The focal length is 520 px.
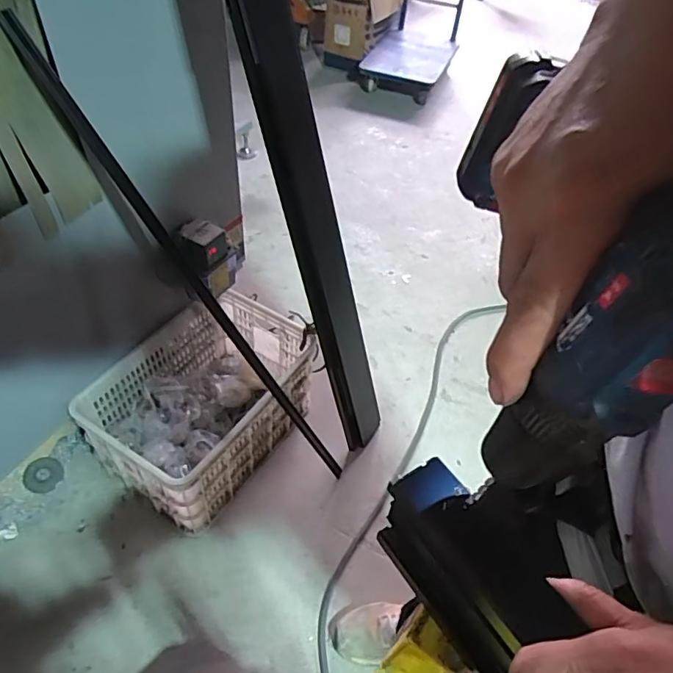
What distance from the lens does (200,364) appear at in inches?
60.66

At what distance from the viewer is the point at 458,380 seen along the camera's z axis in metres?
1.648

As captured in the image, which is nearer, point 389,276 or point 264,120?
point 264,120

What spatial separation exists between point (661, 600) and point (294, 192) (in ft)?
3.493

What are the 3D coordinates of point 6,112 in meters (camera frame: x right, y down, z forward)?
(-0.525, -0.357, 0.820)

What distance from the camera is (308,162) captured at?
45.44 inches

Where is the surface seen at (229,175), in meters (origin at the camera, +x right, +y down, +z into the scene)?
(-0.312, -0.469, 1.507)

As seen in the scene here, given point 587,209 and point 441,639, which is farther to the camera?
point 441,639

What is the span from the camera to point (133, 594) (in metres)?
1.172

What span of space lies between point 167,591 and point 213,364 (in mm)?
645

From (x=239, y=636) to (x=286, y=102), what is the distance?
1129mm

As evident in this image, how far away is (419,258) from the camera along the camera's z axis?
2.064 m

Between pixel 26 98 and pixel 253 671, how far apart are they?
117.0cm

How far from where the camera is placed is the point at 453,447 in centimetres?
146.7

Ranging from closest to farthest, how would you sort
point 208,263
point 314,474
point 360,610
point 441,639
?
point 441,639
point 360,610
point 208,263
point 314,474

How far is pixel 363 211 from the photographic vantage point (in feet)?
7.394

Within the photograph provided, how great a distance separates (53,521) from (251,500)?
0.488m

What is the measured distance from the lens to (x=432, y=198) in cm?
231.8

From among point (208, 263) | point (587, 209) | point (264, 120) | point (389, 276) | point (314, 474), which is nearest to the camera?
point (587, 209)

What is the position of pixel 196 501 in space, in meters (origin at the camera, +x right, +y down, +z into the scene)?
(-0.314, 0.370, 1.157)

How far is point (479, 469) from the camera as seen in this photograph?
4.629 ft

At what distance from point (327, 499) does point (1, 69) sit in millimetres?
1127
